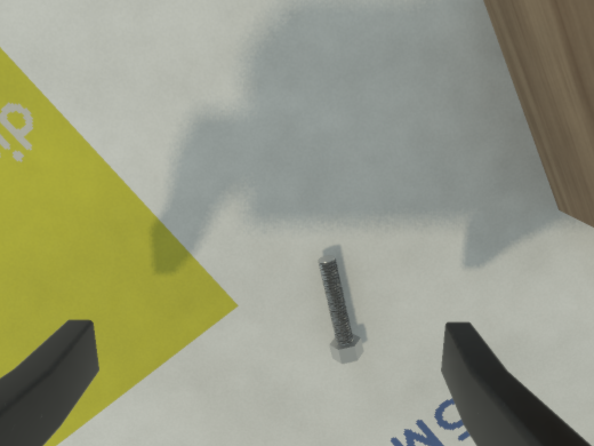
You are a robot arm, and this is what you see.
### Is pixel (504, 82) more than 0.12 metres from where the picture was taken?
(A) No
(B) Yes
B

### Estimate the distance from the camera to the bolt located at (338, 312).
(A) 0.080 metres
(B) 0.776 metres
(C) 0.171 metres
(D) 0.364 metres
C

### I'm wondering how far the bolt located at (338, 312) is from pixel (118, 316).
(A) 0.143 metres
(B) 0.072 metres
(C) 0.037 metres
B

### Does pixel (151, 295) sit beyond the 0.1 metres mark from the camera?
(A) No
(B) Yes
B

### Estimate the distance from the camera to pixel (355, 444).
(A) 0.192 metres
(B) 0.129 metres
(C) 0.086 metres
A

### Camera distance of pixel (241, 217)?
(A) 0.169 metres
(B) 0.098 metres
A

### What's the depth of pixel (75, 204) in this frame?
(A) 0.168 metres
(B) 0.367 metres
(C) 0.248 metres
A

